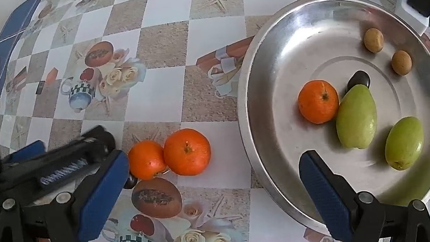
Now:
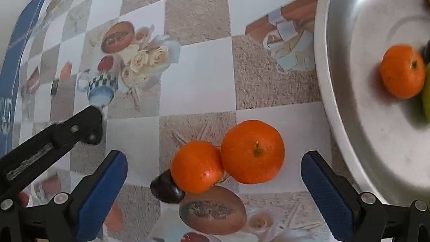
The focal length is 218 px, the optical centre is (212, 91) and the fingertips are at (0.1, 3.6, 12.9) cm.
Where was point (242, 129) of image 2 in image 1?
[180, 134]
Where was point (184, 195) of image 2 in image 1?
[136, 183]
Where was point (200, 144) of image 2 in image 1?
[150, 143]
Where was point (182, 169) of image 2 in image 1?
[135, 159]
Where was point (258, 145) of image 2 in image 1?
[187, 145]
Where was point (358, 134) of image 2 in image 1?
[273, 149]
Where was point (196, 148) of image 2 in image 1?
[146, 146]
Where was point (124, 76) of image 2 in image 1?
[101, 87]
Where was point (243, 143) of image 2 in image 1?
[178, 143]
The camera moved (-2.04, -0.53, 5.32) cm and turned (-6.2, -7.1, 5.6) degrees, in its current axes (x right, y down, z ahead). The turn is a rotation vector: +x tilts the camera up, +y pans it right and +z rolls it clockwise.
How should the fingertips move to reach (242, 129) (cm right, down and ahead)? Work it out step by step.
In image 1: (180, 134)
Lens distortion: too large to triangulate
Estimated depth ≈ 12.6 cm
Right of the camera = (x − centre x) × depth / focal length = (242 − 212) × 12.6 / 218 = 1.7 cm
Down from the camera = (y − centre y) × depth / focal length = (129 − 91) × 12.6 / 218 = 2.2 cm
From the fingertips = (right, down, depth) − fingertips = (1.7, 2.2, 12.6) − (0.1, 3.6, 12.9) = (1.6, -1.4, -0.3) cm
Between the fingers? maybe
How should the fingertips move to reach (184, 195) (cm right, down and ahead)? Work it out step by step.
In image 1: (136, 183)
Lens distortion: too large to triangulate
Estimated depth ≈ 14.5 cm
Right of the camera ≈ -2.1 cm
Down from the camera ≈ 7.6 cm
From the fingertips = (right, down, depth) − fingertips = (-2.1, 7.6, 14.5) − (0.1, 3.6, 12.9) = (-2.2, 4.0, 1.6) cm
Between the fingers? no
